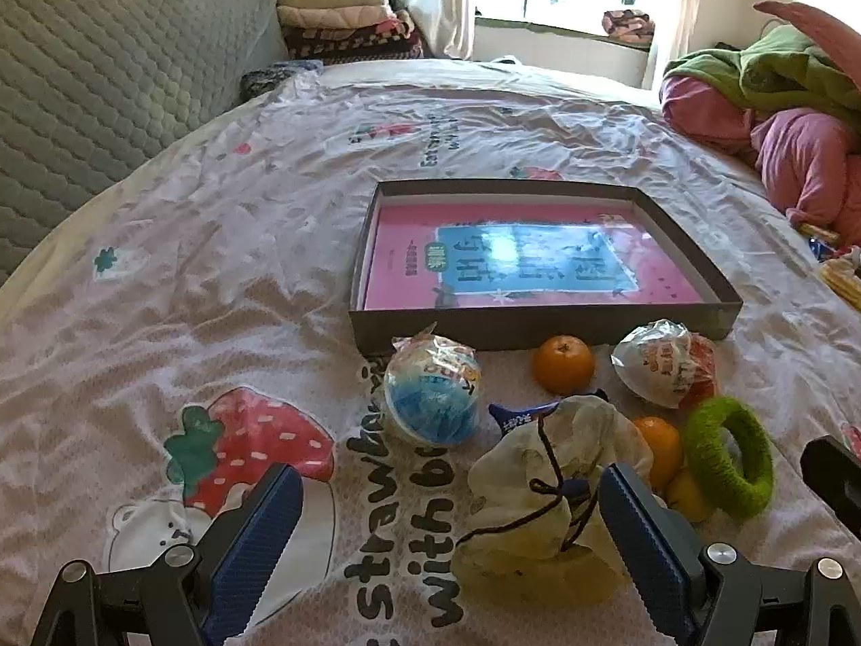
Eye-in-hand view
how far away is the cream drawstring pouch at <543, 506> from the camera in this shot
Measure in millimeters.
147 millimeters
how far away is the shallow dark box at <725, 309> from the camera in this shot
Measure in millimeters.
280 millimeters
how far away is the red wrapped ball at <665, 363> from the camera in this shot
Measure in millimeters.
217 millimeters
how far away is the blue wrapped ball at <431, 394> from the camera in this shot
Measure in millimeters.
192 millimeters
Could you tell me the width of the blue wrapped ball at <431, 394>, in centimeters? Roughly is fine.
5 centimeters
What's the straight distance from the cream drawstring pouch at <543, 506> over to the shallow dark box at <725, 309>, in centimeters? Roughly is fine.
24 centimeters
